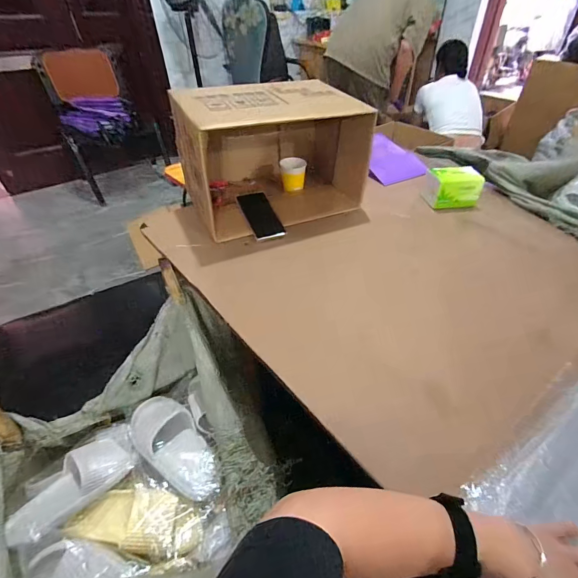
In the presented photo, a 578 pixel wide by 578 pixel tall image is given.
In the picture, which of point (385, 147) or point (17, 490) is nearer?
point (17, 490)

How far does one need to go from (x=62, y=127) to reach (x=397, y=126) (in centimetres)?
208.2

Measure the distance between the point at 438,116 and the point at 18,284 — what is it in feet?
8.76

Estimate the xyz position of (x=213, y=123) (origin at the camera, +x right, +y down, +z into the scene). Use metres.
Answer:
(-0.140, -0.312, 0.681)

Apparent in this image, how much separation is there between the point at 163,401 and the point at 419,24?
8.414 ft

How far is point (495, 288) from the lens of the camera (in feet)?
2.74

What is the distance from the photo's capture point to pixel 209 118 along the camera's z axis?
2.309 feet

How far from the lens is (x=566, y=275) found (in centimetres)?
88.1

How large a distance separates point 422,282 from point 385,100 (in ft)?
6.67

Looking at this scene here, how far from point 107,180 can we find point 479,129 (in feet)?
8.32

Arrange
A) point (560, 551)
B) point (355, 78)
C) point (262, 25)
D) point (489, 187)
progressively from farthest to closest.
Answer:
point (262, 25), point (355, 78), point (489, 187), point (560, 551)

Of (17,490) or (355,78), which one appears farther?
(355,78)

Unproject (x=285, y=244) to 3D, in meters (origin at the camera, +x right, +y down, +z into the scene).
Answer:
(-0.005, -0.106, 0.824)

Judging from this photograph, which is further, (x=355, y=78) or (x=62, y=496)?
(x=355, y=78)

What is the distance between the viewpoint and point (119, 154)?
8.198 ft

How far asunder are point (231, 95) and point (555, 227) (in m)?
0.92

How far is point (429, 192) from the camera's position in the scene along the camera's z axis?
1067 millimetres

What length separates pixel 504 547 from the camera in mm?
282

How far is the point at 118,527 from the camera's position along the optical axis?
62.7 centimetres

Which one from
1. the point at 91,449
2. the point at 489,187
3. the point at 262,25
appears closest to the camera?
the point at 91,449

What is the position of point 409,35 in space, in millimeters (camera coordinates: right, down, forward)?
(722, -1489, 2034)

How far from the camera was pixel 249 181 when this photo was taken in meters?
1.04

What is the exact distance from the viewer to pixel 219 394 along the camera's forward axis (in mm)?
681
